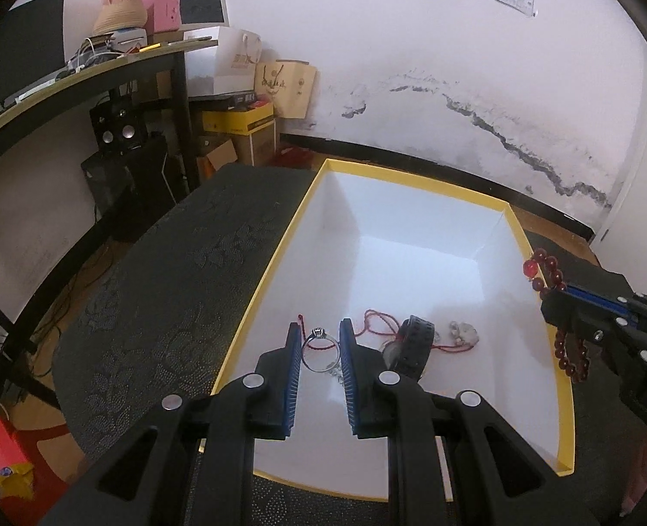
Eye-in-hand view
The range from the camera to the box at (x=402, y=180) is 29.1 centimetres.
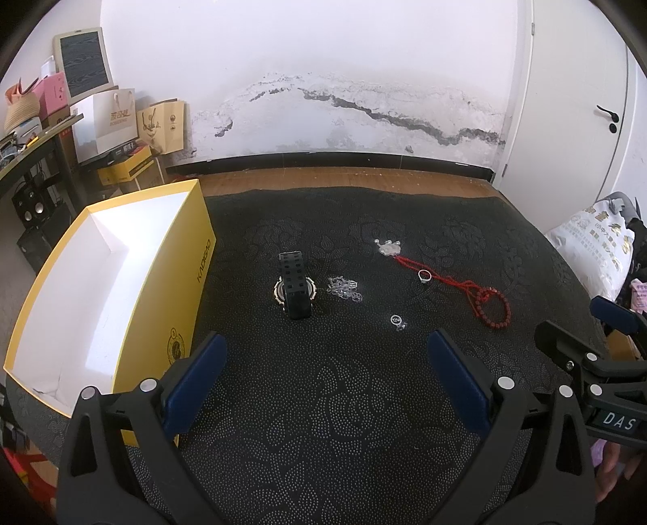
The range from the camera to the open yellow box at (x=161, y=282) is 18.8 centimetres.
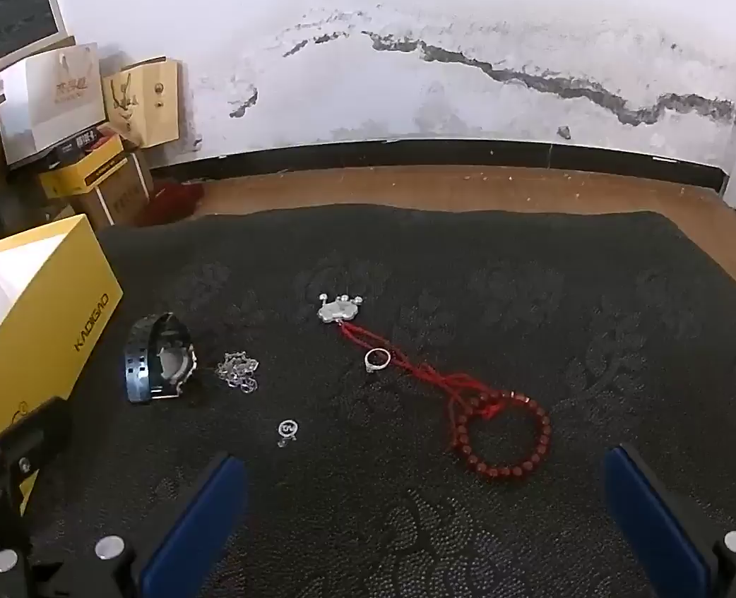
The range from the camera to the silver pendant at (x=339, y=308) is 36.9 centimetres.
